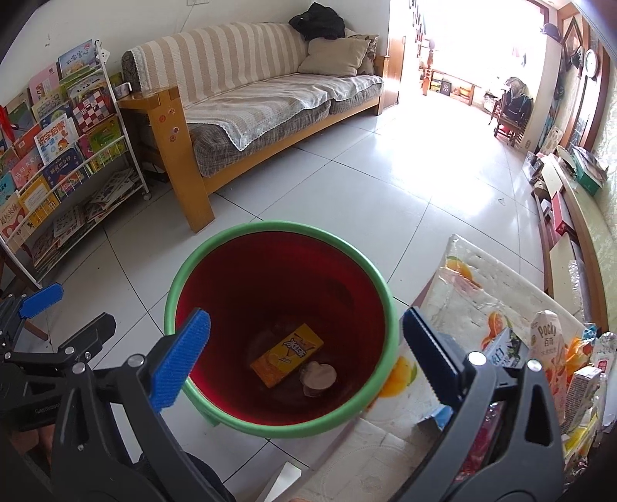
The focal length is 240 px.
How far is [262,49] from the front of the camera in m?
1.195

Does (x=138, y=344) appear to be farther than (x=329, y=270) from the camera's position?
Yes

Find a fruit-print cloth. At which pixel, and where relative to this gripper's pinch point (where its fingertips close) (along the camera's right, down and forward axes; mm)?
[463, 305], offset (203, 46, 123)

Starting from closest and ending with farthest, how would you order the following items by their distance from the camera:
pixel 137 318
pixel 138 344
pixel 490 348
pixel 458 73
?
pixel 490 348 → pixel 138 344 → pixel 137 318 → pixel 458 73

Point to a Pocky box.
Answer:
(548, 344)

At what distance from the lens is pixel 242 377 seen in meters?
0.340

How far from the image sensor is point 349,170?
1.238m

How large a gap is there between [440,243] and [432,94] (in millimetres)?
3694

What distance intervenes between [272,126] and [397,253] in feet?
2.432

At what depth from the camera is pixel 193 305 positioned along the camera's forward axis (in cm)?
25.7

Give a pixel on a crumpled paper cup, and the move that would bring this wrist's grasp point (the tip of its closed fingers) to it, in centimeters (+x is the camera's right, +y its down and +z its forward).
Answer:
[318, 377], offset (1.7, 17.3, 19.8)

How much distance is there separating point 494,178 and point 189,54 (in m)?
2.161

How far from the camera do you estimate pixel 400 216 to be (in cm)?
100.6

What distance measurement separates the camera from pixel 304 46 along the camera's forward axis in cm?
143.5

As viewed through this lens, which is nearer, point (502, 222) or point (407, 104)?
point (502, 222)

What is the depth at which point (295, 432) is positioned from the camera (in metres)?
0.147

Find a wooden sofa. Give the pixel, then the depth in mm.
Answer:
(262, 104), 905 mm

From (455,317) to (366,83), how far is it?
5.756ft

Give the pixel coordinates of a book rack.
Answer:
(58, 155)

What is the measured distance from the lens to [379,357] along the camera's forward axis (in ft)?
0.621

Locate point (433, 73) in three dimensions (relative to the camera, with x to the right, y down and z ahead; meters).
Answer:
(2.365, -3.132, 3.123)

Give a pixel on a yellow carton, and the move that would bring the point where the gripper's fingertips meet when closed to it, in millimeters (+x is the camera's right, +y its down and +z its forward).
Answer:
[287,353], offset (-34, 160, 256)

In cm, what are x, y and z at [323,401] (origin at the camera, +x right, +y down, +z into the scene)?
(2.6, 24.4, 30.5)
